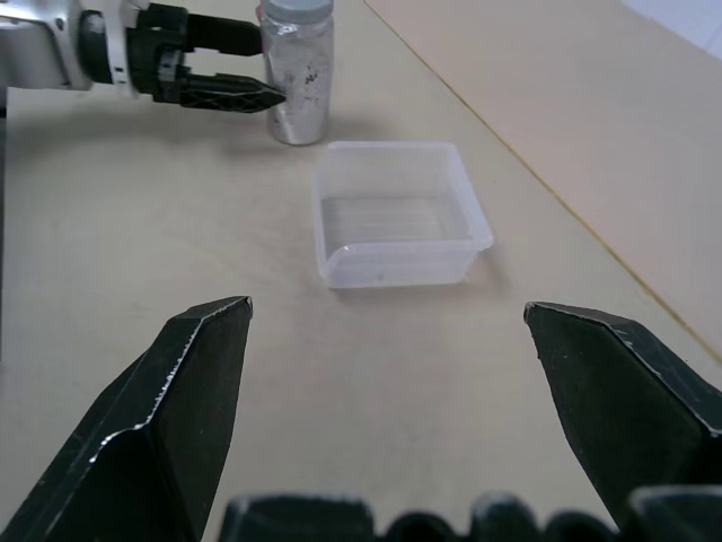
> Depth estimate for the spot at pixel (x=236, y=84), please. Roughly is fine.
31 cm or so.
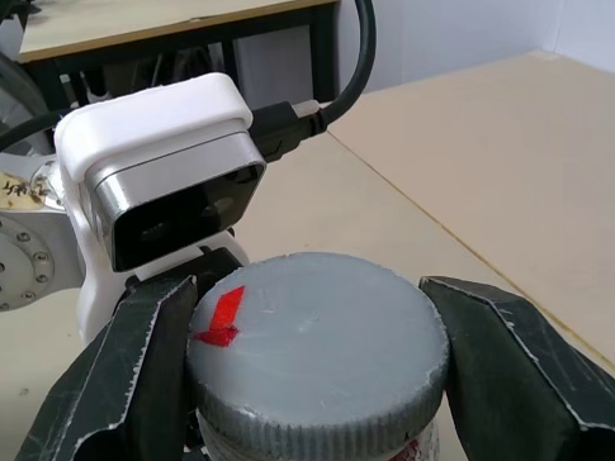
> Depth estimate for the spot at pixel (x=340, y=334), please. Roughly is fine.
9 cm or so.
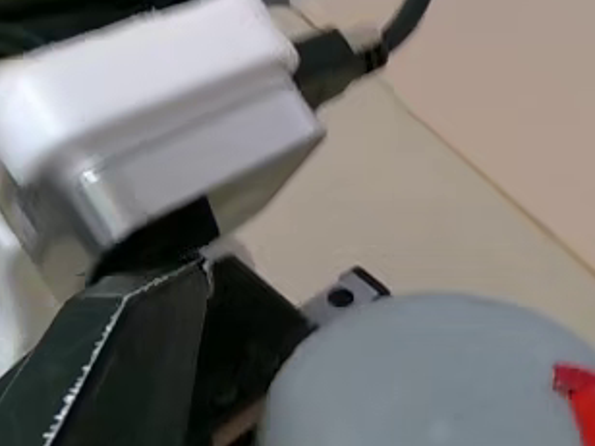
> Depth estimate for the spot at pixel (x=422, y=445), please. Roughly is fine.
10 cm or so.
